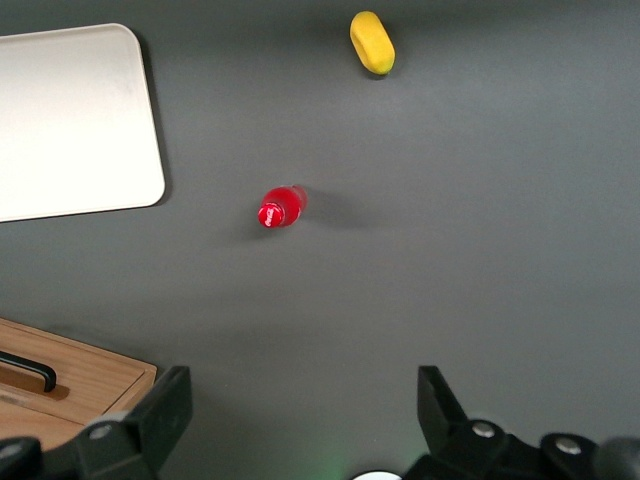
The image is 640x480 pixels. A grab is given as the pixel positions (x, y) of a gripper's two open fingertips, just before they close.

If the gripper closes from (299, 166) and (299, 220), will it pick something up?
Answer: No

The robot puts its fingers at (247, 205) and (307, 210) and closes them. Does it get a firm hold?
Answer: Yes

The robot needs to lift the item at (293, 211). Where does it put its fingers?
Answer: [[249, 212], [303, 205]]

